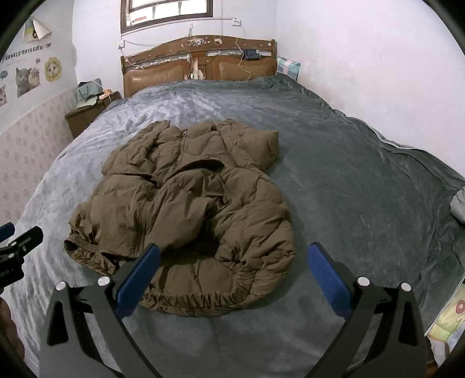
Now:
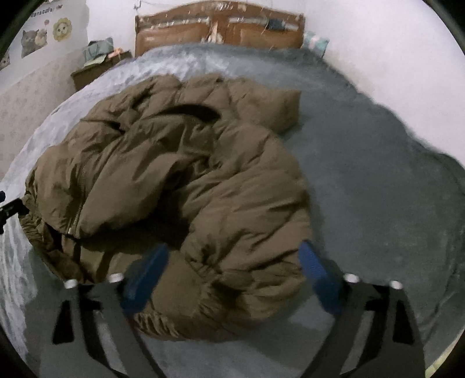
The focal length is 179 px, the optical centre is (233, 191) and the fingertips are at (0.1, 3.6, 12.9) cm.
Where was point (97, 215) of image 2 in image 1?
[162, 241]
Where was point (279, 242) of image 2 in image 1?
[273, 239]
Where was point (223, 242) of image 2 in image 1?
[244, 244]
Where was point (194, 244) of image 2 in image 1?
[226, 249]
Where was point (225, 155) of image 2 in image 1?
[232, 194]
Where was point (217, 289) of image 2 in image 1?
[244, 272]
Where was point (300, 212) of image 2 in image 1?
[284, 222]
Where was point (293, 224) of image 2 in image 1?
[280, 229]
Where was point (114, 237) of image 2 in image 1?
[170, 254]
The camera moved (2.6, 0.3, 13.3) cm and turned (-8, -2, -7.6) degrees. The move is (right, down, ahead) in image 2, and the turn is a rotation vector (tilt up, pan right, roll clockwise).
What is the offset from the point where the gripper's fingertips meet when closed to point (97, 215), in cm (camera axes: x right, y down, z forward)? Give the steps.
Match in image 1: (162, 241)
Lens distortion: too large to triangulate
Estimated depth ≈ 14.0 cm
Right of the camera ≈ -13.7 cm
Down from the camera ≈ 2.4 cm
Offset = (right, down, depth) − fingertips = (-13.7, 2.4, 14.0) − (0.1, 3.6, 12.9) = (-13.8, -1.2, 1.1) cm
Is that point where the fingertips would close? no
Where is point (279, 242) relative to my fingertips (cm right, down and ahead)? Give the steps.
Match in image 1: (273, 239)
Lens distortion: too large to triangulate
Estimated depth ≈ 14.4 cm
Right of the camera ≈ 3.9 cm
Down from the camera ≈ 4.3 cm
Offset = (right, down, depth) − fingertips = (3.9, 4.3, 14.4) − (0.1, 3.6, 12.9) = (3.8, 0.7, 1.5) cm
Is that point where the fingertips would close? maybe
